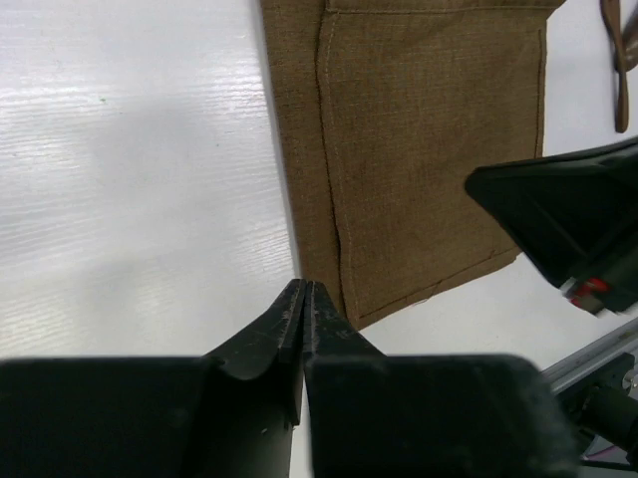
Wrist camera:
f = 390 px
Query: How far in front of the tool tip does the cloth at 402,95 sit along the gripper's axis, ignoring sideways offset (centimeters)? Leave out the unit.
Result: 17.9
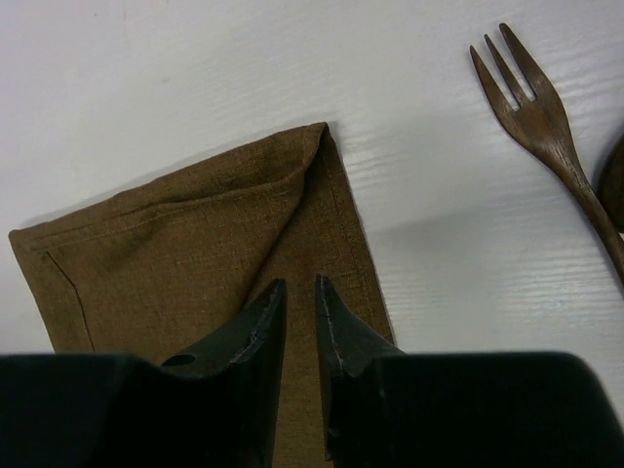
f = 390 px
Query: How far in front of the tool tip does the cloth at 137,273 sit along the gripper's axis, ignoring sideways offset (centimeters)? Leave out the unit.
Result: 6.3
